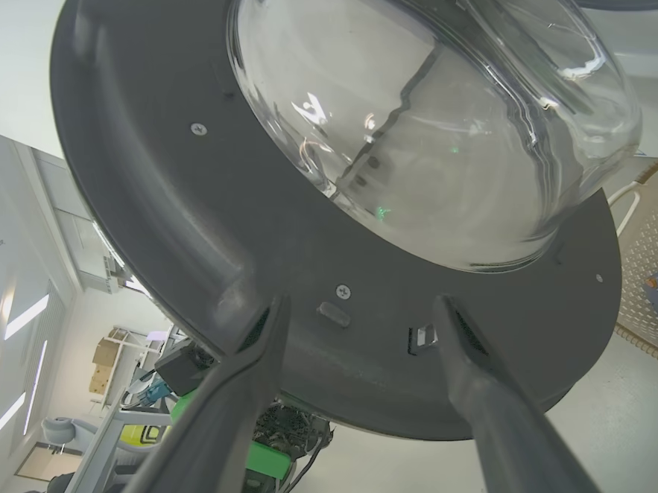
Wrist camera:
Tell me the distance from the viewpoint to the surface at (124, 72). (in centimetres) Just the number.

14.7

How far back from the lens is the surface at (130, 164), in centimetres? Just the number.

13.7

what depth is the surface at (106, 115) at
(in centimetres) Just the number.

14.0

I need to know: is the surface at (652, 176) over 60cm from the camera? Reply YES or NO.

NO

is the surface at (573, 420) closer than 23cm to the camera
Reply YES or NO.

NO

